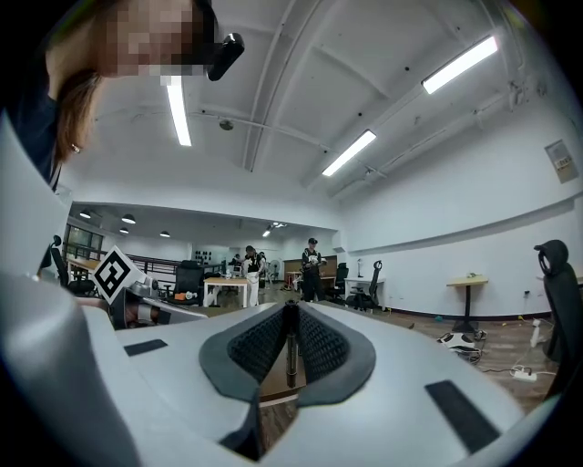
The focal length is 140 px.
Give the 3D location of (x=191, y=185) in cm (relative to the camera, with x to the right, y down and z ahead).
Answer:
(-230.2, -107.7, 265.3)

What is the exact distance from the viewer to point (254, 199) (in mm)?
3204

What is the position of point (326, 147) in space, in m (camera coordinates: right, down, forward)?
(0.589, -1.478, 2.129)

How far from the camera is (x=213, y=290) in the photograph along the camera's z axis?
343.4 cm

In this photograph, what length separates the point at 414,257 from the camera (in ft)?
7.004

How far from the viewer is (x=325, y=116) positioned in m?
1.905

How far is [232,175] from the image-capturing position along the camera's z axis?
3.067 metres

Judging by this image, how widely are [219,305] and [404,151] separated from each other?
526.0cm

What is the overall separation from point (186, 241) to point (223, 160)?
339.9 centimetres

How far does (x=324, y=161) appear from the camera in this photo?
114.64 inches

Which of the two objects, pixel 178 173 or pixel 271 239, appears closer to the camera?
pixel 178 173

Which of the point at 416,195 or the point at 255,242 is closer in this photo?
the point at 416,195

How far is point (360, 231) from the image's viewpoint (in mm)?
3470

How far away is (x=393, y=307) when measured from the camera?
92.23 inches

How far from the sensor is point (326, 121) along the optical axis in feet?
6.597

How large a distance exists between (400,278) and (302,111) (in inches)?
143.38

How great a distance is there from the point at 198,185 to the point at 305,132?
258.3 centimetres

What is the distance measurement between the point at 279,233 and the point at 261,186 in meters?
2.943

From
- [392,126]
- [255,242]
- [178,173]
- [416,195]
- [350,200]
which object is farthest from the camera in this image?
[255,242]

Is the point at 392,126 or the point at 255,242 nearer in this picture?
the point at 392,126

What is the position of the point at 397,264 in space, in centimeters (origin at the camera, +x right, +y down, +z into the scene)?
(222.0, 68.1, 246.4)

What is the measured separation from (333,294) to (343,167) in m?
3.246

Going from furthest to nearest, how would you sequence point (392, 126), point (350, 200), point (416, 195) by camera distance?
point (350, 200) → point (416, 195) → point (392, 126)
